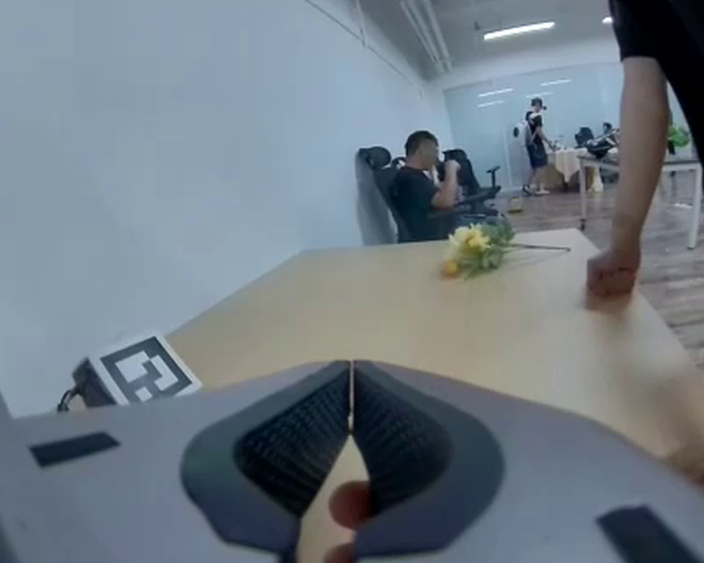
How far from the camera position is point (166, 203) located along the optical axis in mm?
599

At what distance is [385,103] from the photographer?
1968mm

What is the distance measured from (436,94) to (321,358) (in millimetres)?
5123

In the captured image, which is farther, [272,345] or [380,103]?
[380,103]

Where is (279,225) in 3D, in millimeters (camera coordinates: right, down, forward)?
(-281, -210, 981)

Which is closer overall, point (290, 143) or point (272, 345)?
point (272, 345)

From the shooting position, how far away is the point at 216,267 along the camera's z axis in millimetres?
753

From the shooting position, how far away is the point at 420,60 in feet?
11.10

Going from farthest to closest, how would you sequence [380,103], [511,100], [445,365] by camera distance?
[511,100] > [380,103] > [445,365]

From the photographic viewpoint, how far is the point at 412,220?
4.750ft

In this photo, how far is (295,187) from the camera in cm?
104.7

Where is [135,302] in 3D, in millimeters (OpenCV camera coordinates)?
(-526, 71, 546)

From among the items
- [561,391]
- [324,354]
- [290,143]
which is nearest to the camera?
[561,391]

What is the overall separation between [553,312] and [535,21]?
5179mm

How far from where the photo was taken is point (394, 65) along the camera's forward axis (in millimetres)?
2230

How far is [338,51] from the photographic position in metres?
1.31

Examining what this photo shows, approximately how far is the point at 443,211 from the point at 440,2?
12.869 feet

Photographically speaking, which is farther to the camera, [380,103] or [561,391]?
[380,103]

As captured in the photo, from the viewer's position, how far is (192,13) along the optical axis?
51.5 cm

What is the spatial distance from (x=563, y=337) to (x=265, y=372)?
18.15 inches

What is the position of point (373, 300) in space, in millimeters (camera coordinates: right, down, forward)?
(47, 42, 574)

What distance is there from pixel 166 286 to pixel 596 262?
3.079 ft

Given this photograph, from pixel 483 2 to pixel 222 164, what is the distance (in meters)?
4.71
